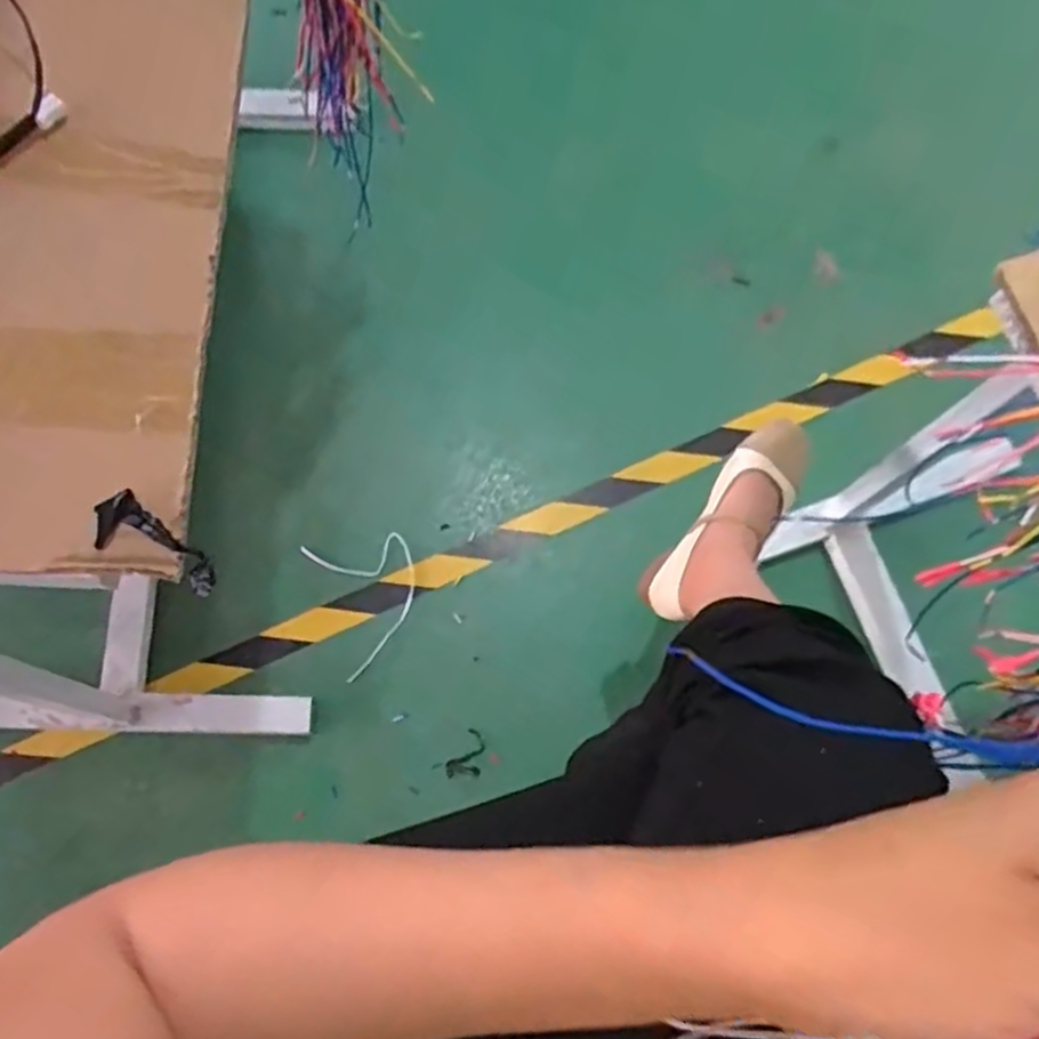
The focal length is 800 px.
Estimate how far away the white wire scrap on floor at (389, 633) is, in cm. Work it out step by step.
Endpoints: (302, 544), (353, 683)
Actual size ≈ 19.9 cm
Size in pixels = √((353 − 302)² + (683 − 544)²) = 148 px
Distance = focal length × actual size / size in pixels = 800 × 19.9 / 148 = 107.6 cm
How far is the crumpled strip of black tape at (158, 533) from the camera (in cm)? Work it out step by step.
Endpoints: (97, 503), (204, 596)
Actual size ≈ 7.8 cm
Size in pixels = √((204 − 97)² + (596 − 503)²) = 142 px
Distance = focal length × actual size / size in pixels = 800 × 7.8 / 142 = 43.9 cm
